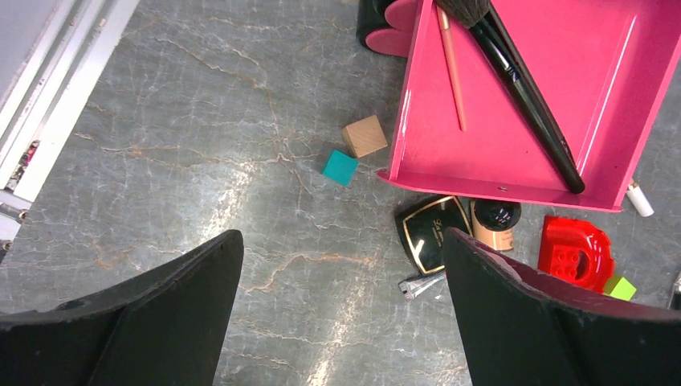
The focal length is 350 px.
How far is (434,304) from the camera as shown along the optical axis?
0.36m

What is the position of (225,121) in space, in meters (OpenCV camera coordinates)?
(-0.109, -0.065, 0.312)

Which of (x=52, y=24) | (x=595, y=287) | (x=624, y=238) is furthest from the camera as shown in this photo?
(x=624, y=238)

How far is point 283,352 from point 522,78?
0.998 feet

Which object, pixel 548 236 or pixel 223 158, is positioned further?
pixel 548 236

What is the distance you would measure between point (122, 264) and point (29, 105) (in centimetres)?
16.3

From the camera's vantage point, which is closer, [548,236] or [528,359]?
[528,359]

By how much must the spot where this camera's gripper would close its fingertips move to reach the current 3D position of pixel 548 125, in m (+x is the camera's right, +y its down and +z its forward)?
(0.141, -0.066, 0.086)

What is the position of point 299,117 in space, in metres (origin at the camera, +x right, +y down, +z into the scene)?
(-0.043, -0.071, 0.324)

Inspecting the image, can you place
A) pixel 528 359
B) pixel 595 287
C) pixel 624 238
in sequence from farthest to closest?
1. pixel 624 238
2. pixel 595 287
3. pixel 528 359

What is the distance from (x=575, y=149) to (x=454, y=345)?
22.7cm

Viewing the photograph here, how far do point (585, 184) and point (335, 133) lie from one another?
8.25 inches

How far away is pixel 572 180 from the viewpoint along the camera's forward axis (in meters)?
0.25

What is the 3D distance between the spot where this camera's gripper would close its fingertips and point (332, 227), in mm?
185

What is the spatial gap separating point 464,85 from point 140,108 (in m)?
0.27

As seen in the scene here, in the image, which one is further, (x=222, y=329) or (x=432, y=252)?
(x=432, y=252)

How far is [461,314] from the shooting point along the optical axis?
0.410ft

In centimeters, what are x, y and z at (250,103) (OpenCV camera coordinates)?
(-8.7, -8.3, 31.6)

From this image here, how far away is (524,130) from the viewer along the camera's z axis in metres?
0.24

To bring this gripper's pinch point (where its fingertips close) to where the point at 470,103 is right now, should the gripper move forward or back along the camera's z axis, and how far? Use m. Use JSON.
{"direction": "forward", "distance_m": 0.085}

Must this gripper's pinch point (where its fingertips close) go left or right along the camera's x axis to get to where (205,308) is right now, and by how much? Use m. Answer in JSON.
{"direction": "left", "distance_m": 0.042}

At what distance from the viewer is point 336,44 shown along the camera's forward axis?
328mm

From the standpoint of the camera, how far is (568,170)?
0.25m

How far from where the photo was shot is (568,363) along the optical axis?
0.07 m

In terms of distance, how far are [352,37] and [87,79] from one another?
0.24 m

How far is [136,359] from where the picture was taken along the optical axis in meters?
0.07

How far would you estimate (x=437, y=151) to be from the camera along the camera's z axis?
0.785 ft
